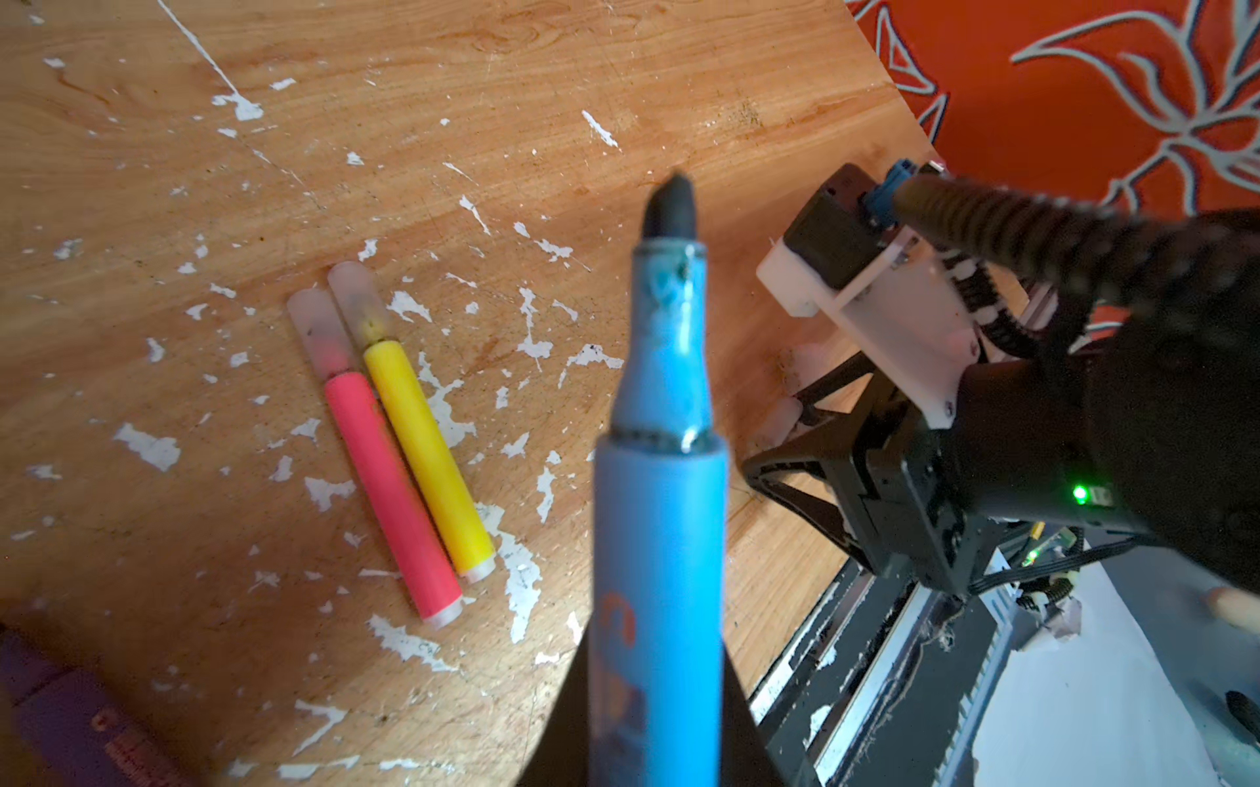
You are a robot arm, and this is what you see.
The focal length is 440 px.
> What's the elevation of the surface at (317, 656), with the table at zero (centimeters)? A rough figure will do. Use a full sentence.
Relative to the table, the height of the surface at (317, 656) is 0 cm.
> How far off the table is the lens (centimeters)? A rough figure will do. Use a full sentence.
The lens's height over the table is 21 cm.
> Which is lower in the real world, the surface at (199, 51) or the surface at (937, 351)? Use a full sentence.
The one that's lower is the surface at (199, 51).
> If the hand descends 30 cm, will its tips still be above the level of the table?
No
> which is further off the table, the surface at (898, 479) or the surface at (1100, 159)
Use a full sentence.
The one that's higher is the surface at (898, 479).
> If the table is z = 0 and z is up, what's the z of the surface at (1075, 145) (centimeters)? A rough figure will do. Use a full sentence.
Measured up from the table, the surface at (1075, 145) is at 7 cm.
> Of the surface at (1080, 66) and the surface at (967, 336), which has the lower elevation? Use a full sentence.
The one that's lower is the surface at (1080, 66).
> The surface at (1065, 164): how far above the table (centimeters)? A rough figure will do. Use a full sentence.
Measured up from the table, the surface at (1065, 164) is at 5 cm.
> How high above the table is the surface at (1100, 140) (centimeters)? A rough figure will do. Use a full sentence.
The surface at (1100, 140) is 8 cm above the table.
